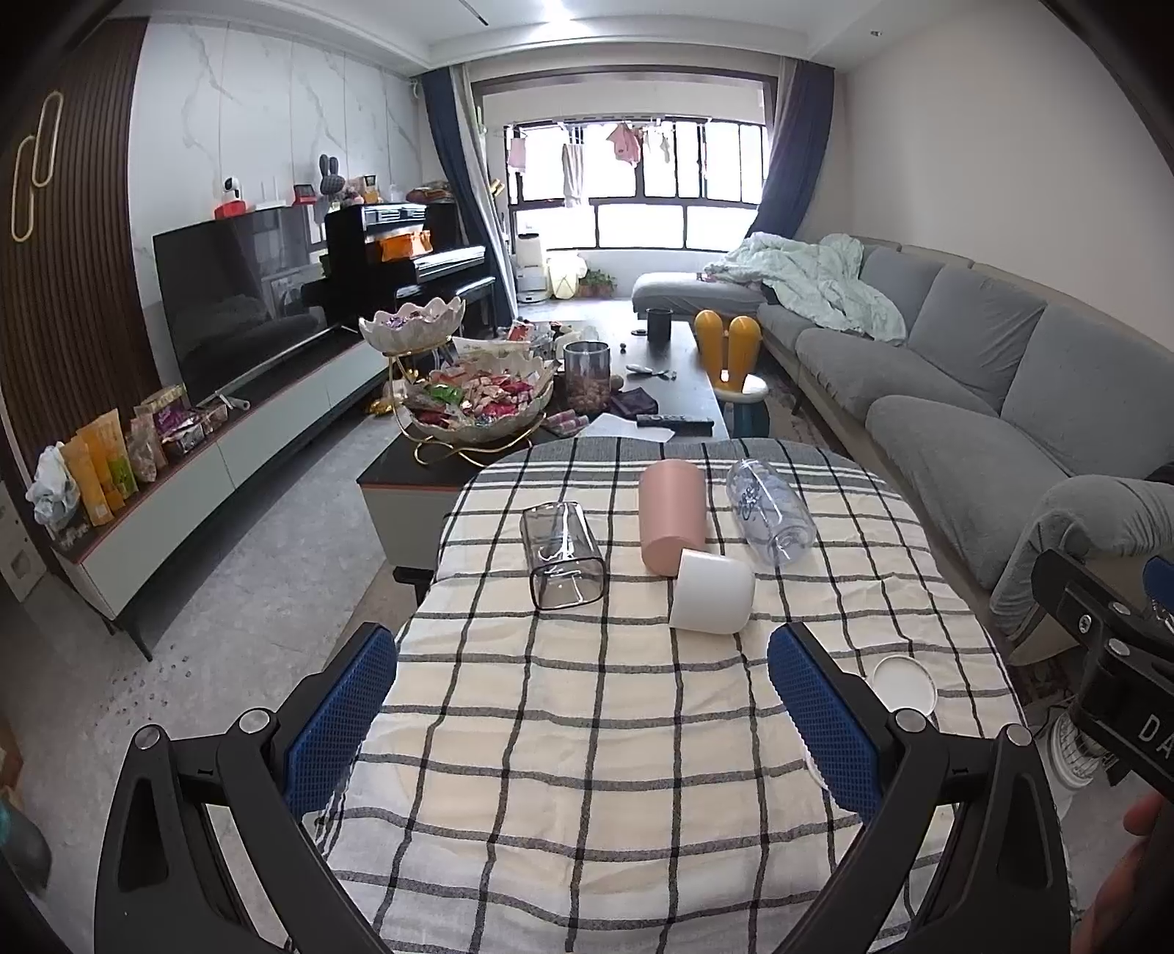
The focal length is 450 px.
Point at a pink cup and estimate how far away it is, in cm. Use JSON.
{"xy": [670, 485], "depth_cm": 44.6}
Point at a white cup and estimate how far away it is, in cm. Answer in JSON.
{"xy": [715, 588], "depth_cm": 34.0}
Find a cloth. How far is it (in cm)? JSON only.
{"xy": [593, 776], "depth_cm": 26.9}
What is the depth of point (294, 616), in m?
1.016
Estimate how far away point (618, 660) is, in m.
0.353
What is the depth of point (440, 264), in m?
2.334
